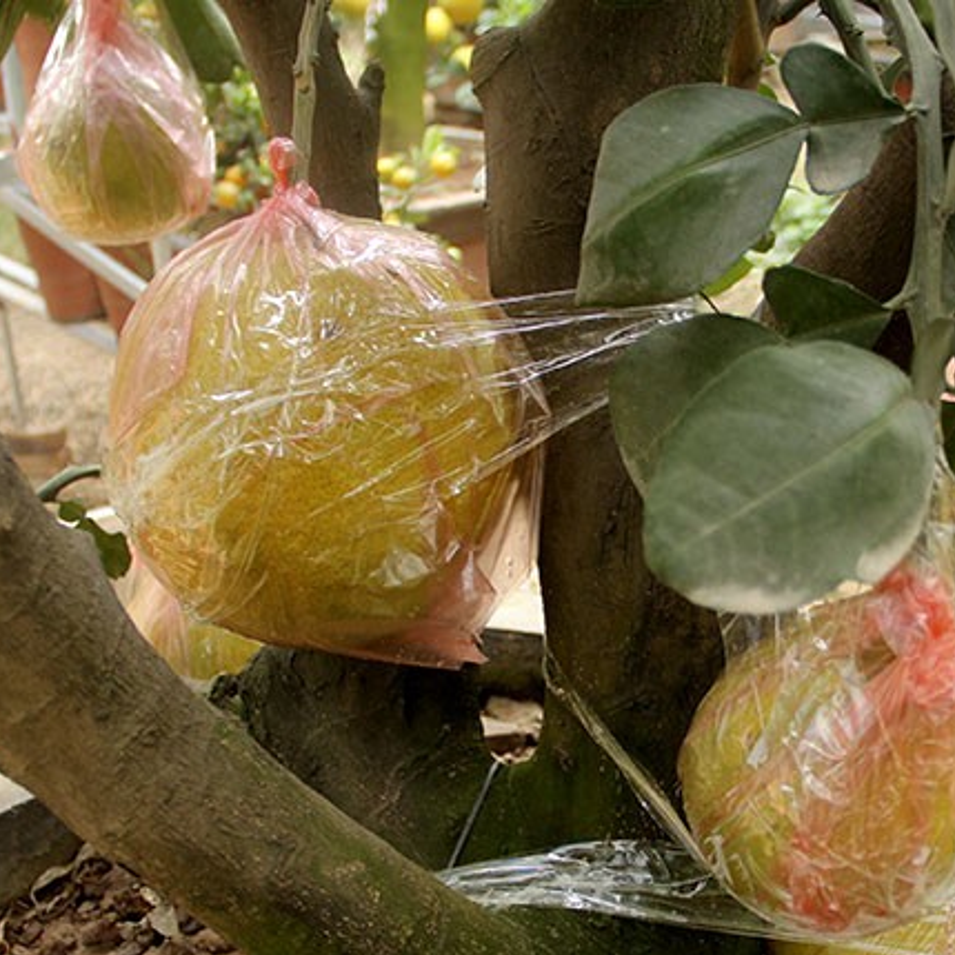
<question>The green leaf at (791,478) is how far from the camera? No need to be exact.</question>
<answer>It's roughly 66cm from the lens.</answer>
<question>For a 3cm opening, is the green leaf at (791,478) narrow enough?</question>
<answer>no</answer>
